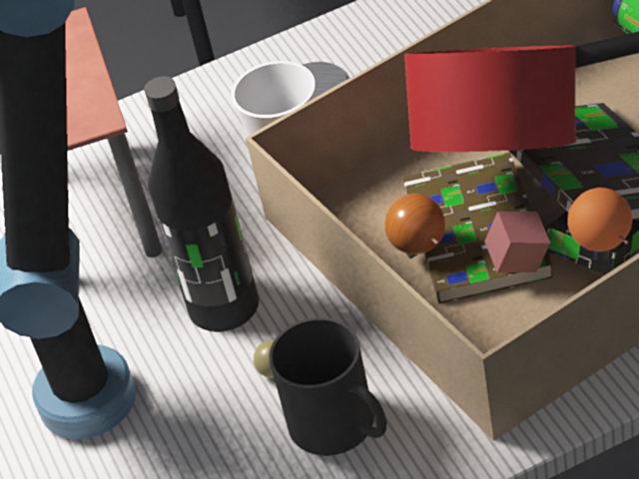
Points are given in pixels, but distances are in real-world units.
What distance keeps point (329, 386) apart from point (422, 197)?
0.853 ft

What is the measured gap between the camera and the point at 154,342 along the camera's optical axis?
1.74 m

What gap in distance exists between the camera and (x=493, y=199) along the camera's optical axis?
177.5cm

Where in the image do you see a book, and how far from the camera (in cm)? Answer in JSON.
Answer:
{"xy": [471, 224], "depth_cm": 175.4}

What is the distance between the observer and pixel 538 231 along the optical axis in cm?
167.6

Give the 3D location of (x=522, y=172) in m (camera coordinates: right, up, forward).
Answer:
(0.220, 0.073, 1.825)

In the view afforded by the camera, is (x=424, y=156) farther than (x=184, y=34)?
No

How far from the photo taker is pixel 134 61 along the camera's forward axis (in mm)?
3128

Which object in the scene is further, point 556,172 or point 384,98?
point 384,98

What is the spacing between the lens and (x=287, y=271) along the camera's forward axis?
5.838 ft

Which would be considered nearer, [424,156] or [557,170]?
[557,170]

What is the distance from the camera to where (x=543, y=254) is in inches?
66.12

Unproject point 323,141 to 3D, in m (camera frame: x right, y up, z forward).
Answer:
(0.005, 0.106, 1.821)

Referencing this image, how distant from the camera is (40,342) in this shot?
62.67 inches

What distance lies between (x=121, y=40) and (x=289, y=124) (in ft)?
4.81

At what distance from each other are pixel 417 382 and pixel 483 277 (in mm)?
133

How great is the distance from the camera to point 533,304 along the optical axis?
1.69m

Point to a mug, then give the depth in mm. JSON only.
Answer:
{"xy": [329, 404], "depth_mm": 1550}

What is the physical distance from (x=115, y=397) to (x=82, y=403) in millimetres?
33
